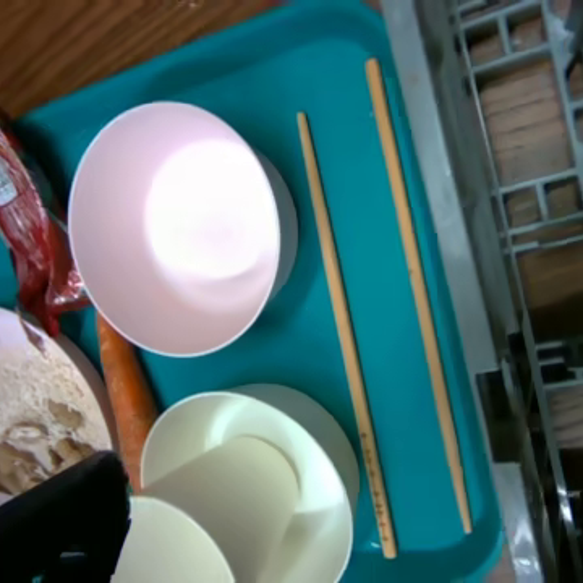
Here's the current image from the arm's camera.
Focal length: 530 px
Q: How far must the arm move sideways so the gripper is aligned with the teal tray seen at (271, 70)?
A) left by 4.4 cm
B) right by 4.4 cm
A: A) left by 4.4 cm
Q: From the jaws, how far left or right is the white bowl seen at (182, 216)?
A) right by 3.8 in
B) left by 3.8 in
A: B) left by 3.8 in
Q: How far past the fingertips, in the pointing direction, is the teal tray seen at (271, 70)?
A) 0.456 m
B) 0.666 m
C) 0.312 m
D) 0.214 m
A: D) 0.214 m
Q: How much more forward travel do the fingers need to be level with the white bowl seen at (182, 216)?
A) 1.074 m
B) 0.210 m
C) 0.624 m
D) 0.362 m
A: B) 0.210 m
